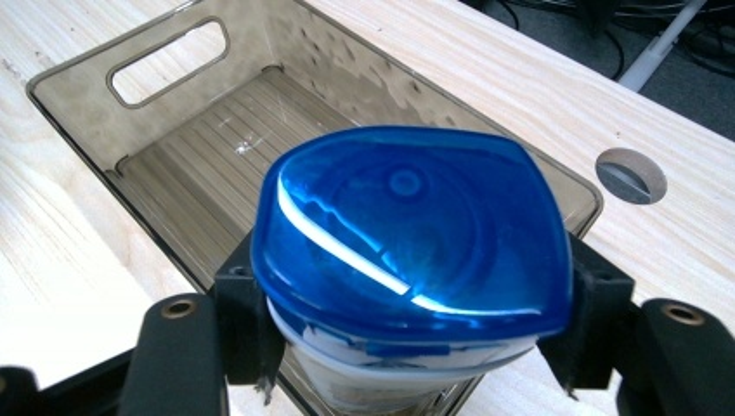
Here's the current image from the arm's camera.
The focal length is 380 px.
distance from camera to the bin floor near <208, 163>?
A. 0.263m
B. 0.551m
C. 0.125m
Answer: A.
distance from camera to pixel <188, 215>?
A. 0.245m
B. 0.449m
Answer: A.
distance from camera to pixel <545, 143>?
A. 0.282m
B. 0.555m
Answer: A.
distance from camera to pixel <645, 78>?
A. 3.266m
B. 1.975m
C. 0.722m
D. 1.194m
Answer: D.
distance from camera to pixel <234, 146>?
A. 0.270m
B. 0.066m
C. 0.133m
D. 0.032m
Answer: A.
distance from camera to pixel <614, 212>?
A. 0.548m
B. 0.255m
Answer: B.
